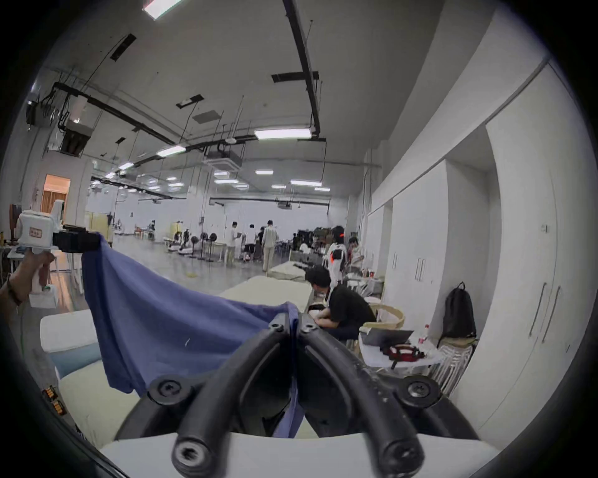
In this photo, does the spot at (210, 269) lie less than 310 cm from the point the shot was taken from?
no
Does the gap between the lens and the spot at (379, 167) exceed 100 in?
yes
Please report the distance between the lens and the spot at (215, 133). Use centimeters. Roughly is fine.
500 cm
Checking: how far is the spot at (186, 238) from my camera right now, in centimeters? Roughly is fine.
665 cm
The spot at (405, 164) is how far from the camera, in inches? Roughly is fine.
99 in
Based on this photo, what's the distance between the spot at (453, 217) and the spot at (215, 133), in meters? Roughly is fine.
6.77 m
